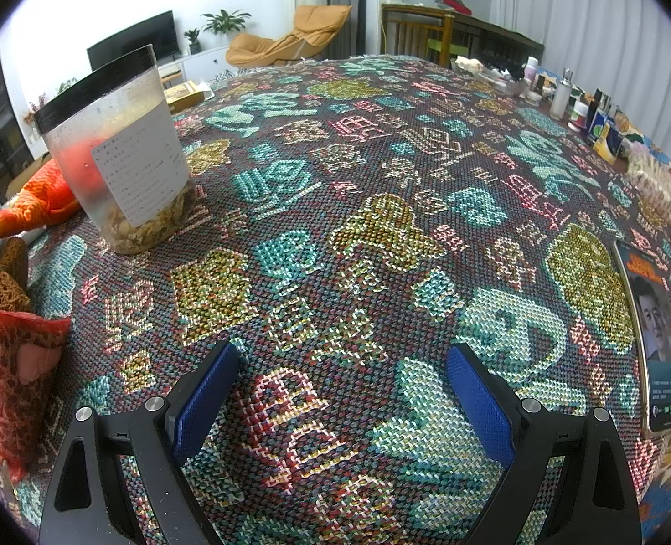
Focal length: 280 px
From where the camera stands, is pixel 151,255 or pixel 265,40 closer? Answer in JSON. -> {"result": "pixel 151,255"}
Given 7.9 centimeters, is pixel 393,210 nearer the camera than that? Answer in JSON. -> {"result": false}
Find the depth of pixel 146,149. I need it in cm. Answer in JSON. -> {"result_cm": 12.6}
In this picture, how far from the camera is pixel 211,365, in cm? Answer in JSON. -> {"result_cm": 9.3}
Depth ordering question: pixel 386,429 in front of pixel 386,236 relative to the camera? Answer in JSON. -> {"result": true}
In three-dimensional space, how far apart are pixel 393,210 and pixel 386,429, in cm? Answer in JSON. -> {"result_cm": 13.1}
